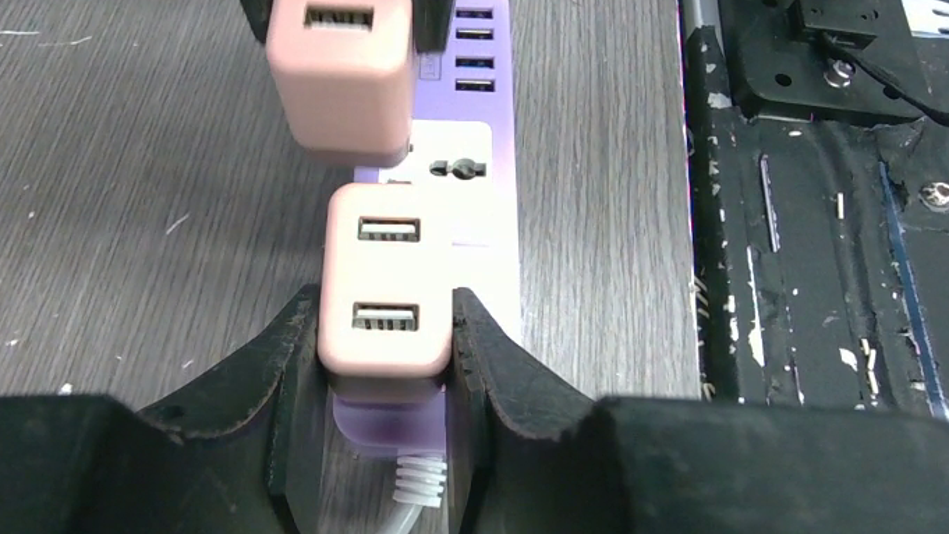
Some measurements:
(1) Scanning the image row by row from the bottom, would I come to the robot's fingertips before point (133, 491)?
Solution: No.
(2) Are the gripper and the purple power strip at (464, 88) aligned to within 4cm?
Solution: Yes.
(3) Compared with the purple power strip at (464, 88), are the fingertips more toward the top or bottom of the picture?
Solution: Bottom.
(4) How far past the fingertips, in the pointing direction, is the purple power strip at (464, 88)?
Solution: 7.9cm.
